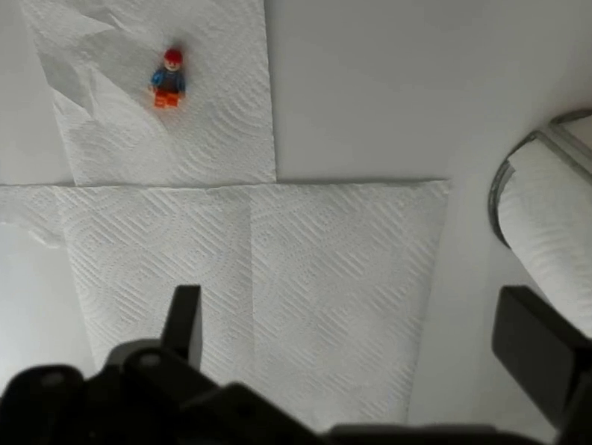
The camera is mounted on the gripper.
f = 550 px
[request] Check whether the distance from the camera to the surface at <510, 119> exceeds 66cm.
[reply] no
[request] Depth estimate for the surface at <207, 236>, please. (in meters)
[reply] about 0.43m
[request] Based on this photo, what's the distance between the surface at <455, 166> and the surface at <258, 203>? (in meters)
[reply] about 0.15m
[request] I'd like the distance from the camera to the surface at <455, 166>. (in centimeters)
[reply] about 41cm
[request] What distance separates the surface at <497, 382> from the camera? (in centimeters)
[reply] about 53cm
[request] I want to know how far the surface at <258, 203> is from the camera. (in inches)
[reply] about 17in
